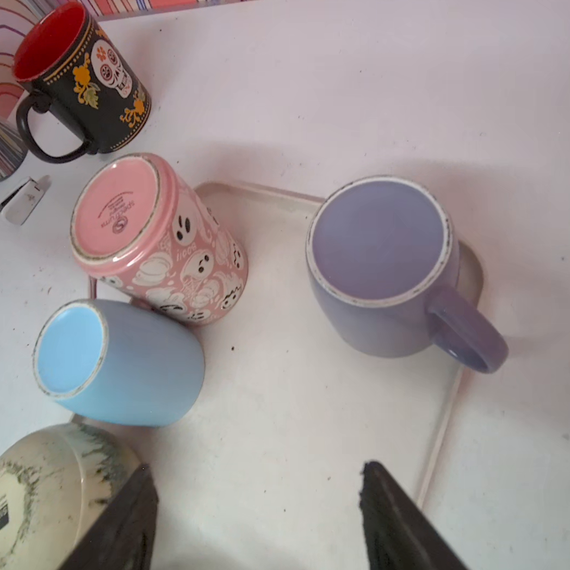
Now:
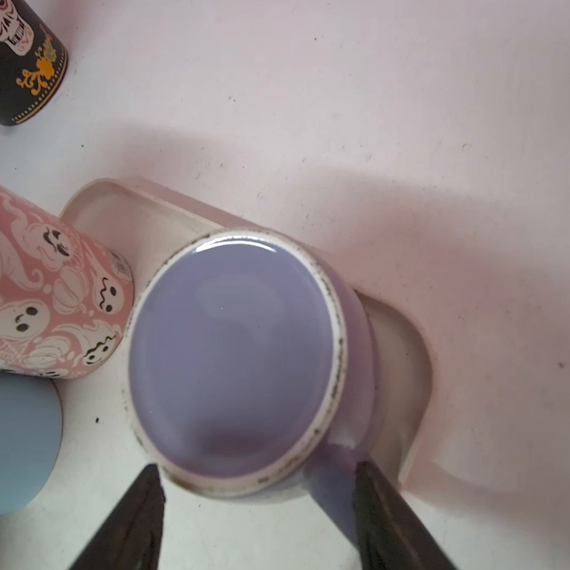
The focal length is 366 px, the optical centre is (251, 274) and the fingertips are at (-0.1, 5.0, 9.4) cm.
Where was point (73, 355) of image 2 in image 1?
[218, 299]
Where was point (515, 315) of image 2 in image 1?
[531, 234]
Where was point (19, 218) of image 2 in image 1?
[197, 197]
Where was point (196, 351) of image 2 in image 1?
[356, 246]
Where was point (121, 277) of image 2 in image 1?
[239, 246]
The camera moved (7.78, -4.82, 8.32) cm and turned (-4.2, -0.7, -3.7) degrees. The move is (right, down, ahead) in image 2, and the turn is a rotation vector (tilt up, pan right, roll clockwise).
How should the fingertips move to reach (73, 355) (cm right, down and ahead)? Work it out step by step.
In image 1: (218, 299)
Lens distortion: small
Corrected for the turn = (218, 299) rotated by (4.2, 0.7, 3.7) degrees = (222, 270)
Parallax in x = 222 - 73 = 149 px
Pixels from centre = 222 - 251 = -29 px
Depth = (focal length × move right - pixels from centre × move ahead) / parallax = (366 × 7.78 - (-29) × 8.32) / 149 = (2847.48 - (-241.28)) / 149 = 3088.76 / 149 = 20.7 cm
Right of the camera ≈ -10.1 cm
Down from the camera ≈ 4.3 cm
From the fingertips = (right, down, depth) - fingertips = (-10.1, 4.3, 20.7) - (-0.1, 5.0, 9.4) = (-10.0, -0.7, 11.3) cm
If I closed now, would that point be between the fingertips? no
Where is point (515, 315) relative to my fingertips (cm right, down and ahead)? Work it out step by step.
In image 1: (531, 234)
Lens distortion: small
Corrected for the turn = (531, 234) rotated by (4.2, 0.7, 3.7) degrees = (544, 225)
Parallax in y = 225 - 315 = -90 px
Pixels from centre = 225 - 274 = -49 px
Depth = (focal length × move down - pixels from centre × move ahead) / parallax = (366 × (-4.82) - (-49) × 8.32) / (-90) = (-1764.12 - (-407.68)) / (-90) = -1356.44 / (-90) = 15.1 cm
Right of the camera = (x - centre x) × depth / focal length = (515 - 251) × 15.1 / 366 = 10.9 cm
Down from the camera = (y - centre y) × depth / focal length = (315 - 274) × 15.1 / 366 = 1.7 cm
From the fingertips = (right, down, depth) - fingertips = (10.9, 1.7, 15.1) - (-0.1, 5.0, 9.4) = (11.0, -3.3, 5.7) cm
If I closed now, would that point be between the fingertips? no
